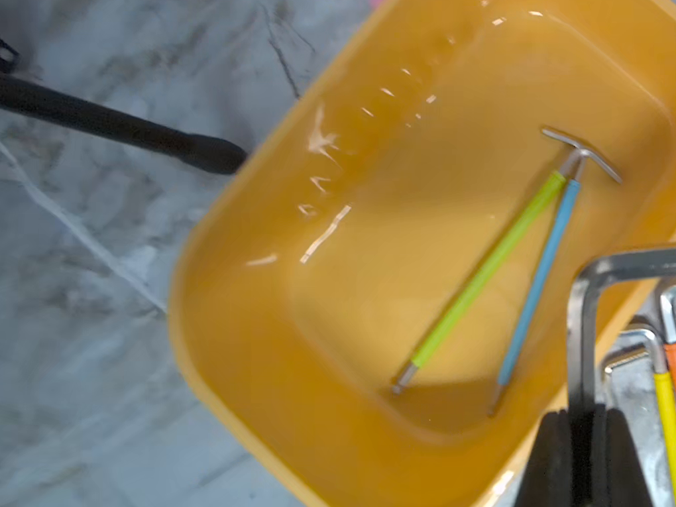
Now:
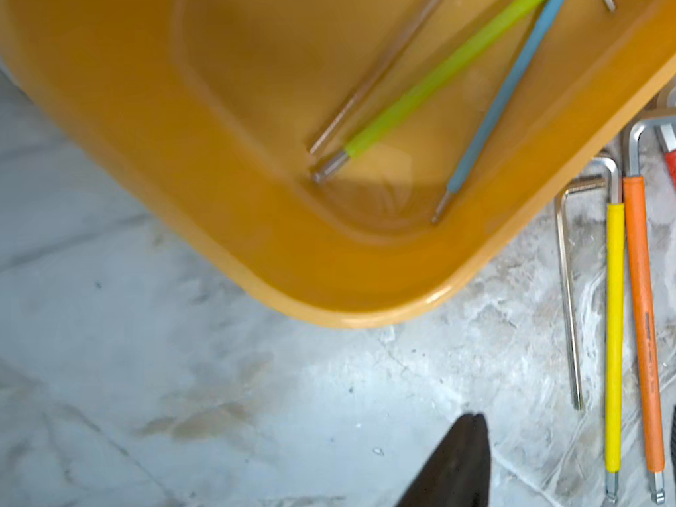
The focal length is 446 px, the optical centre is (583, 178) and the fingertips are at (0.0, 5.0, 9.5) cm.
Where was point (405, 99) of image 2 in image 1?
[457, 306]
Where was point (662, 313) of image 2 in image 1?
out of view
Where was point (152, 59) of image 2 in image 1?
[276, 320]
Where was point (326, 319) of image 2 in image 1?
out of view
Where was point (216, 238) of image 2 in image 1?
[308, 483]
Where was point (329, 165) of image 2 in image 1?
[402, 376]
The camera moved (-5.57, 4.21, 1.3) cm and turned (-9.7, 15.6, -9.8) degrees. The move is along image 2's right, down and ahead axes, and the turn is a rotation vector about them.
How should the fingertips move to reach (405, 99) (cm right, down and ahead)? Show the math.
Match in image 1: (457, 306)
Lens distortion: small
Without the rotation = (457, 306) rotated by (9.7, -15.6, 9.8) degrees = (302, 202)
Parallax in x = 302 − 405 = -103 px
Pixels from centre = 302 − 583 = -281 px
Depth = (focal length × move right − pixels from centre × move ahead) / parallax = (446 × (-5.57) − (-281) × 1.3) / (-103) = (-2484.22 − (-365.3)) / (-103) = -2118.92 / (-103) = 20.6 cm
Right of the camera ≈ -8.2 cm
Down from the camera ≈ -3.4 cm
From the fingertips = (right, down, depth) − fingertips = (-8.2, -3.4, 20.6) − (0.0, 5.0, 9.5) = (-8.2, -8.4, 11.1) cm
Would closing now pinch that exact spot? no
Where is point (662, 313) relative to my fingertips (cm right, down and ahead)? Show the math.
Match in image 1: out of view, so can't triangulate
Estimated depth ≈ 25.6 cm
Right of the camera ≈ 4.5 cm
Down from the camera ≈ 7.2 cm
From the fingertips = (right, down, depth) − fingertips = (4.5, 7.2, 25.6) − (0.0, 5.0, 9.5) = (4.5, 2.2, 16.1) cm
Would closing now pinch that exact spot? no
